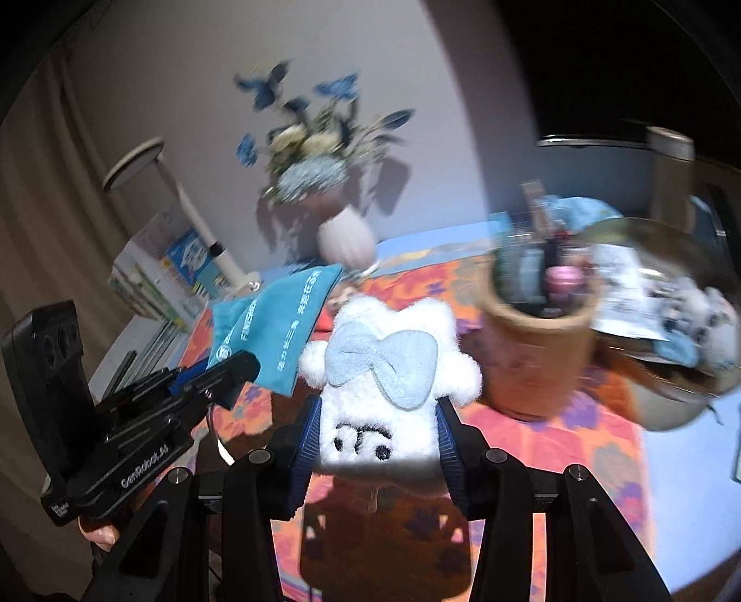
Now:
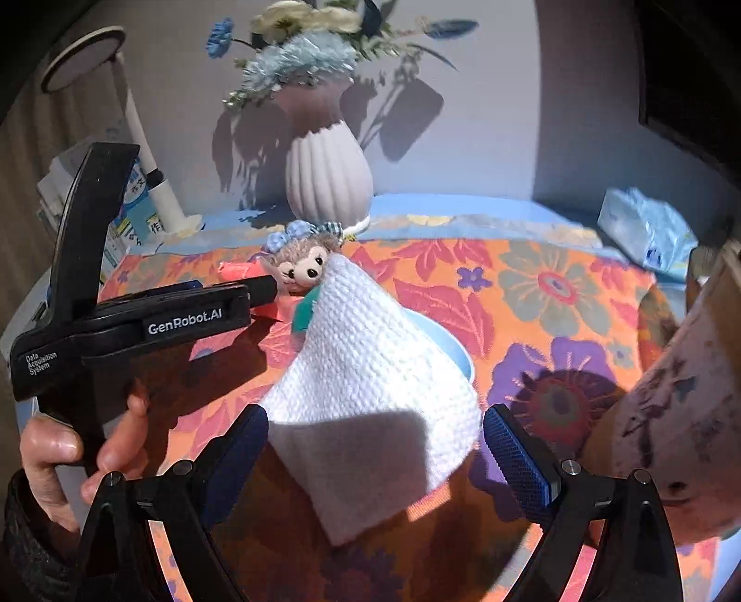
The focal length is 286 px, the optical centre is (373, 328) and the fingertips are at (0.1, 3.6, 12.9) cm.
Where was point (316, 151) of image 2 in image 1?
[335, 229]
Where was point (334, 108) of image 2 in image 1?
[340, 199]
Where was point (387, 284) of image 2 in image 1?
[389, 302]
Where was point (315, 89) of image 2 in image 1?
[325, 194]
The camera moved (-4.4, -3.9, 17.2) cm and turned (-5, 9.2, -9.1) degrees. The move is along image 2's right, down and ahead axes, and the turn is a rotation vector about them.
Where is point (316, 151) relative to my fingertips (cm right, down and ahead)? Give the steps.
Same point in image 1: (335, 229)
Lens distortion: too large to triangulate
Estimated depth ~ 22.2 cm
Right of the camera ~ -5.3 cm
Down from the camera ~ -16.3 cm
From the fingertips = (right, down, depth) - fingertips = (-5.3, -16.3, 22.2) - (0.1, 3.6, 12.9) = (-5.4, -19.9, 9.3) cm
Between the fingers? no
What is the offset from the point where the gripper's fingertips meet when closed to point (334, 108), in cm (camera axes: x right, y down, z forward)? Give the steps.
Same point in image 1: (340, 199)
Lens distortion: too large to triangulate
Estimated depth ~ 20.9 cm
Right of the camera ~ -3.8 cm
Down from the camera ~ -20.8 cm
From the fingertips = (right, down, depth) - fingertips = (-3.8, -20.8, 20.9) - (0.1, 3.6, 12.9) = (-3.9, -24.4, 8.0) cm
Between the fingers? no
